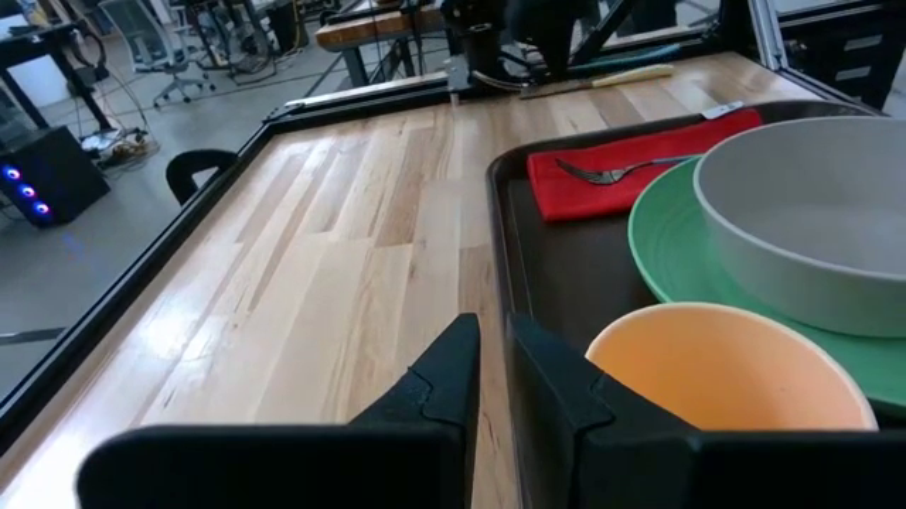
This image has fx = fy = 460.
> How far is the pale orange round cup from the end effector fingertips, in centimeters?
12.6 cm.
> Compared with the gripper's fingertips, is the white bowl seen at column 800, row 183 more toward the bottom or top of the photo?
Top.
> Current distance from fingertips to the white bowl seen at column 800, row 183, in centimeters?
32.3 cm.
